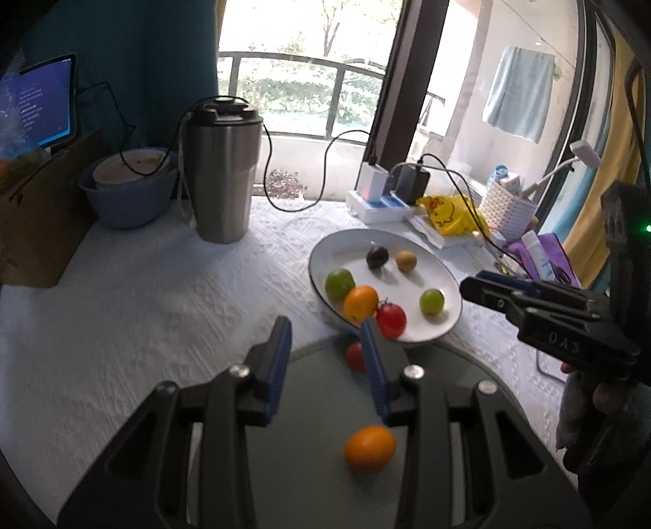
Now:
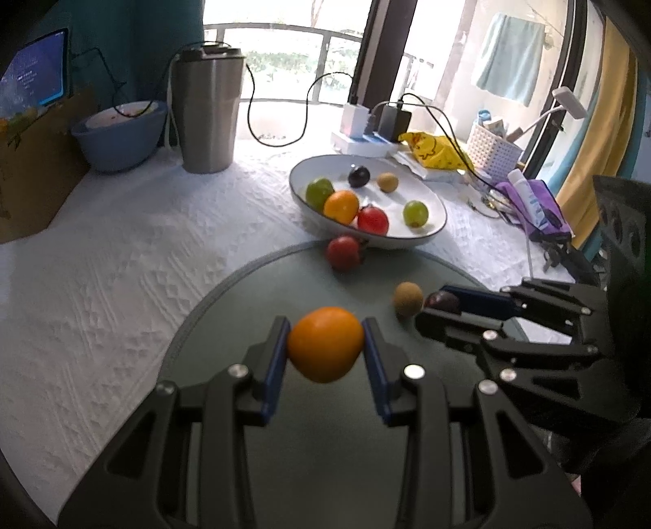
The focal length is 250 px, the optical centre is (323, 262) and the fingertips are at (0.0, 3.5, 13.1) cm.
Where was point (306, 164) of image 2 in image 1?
[324, 245]
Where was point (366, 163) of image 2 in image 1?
[384, 240]
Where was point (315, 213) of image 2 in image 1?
[335, 311]
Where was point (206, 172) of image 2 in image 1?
[221, 242]
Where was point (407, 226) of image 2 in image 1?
[423, 316]
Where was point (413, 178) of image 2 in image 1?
[430, 251]
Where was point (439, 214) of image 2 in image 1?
[454, 299]
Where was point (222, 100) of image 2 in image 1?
[237, 172]
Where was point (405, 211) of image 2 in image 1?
[422, 300]
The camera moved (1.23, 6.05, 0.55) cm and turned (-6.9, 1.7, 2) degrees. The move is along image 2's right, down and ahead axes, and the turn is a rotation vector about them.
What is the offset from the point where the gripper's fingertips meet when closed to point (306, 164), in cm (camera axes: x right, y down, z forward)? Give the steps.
Same point in image 1: (324, 245)
Lens distortion: too large to triangulate
Depth by eye ~ 27.8 cm
Right of the camera ~ -2.1 cm
Down from the camera ~ -11.6 cm
Offset = (right, down, depth) - fingertips = (-2.1, -11.6, 27.8) - (0.0, 3.5, 13.1) = (-2.1, -15.1, 14.7) cm
Between the fingers? no
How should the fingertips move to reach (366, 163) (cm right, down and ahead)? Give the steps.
Same point in image 1: (384, 240)
Lens distortion: too large to triangulate
Depth by eye ~ 31.6 cm
Right of the camera ~ 5.8 cm
Down from the camera ~ -13.5 cm
Offset = (right, down, depth) - fingertips = (5.8, -13.5, 31.6) - (0.0, 3.5, 13.1) = (5.8, -17.0, 18.5) cm
Between the fingers? no
